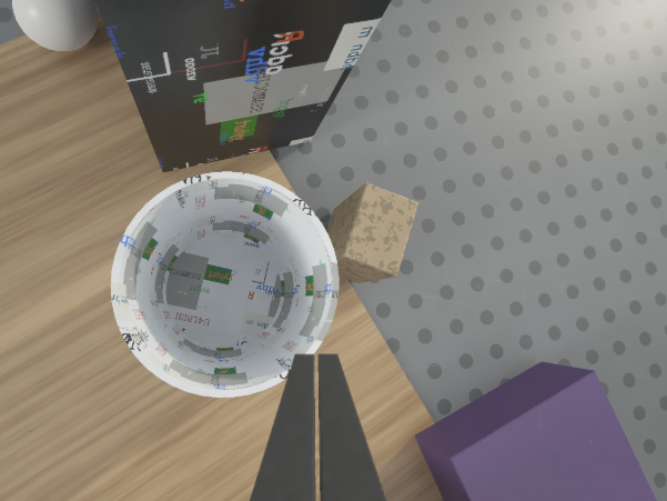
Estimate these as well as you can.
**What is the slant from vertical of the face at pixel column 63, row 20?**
approx. 41°

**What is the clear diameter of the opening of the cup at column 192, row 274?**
approx. 0.08 m

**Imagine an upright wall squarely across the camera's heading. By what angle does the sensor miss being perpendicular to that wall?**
approx. 15°

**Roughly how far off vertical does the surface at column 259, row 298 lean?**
approx. 90°

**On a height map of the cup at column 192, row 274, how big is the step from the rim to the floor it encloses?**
approx. 0.11 m

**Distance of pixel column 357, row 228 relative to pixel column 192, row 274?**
approx. 0.11 m

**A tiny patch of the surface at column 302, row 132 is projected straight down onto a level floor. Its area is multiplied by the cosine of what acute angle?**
approx. 90°

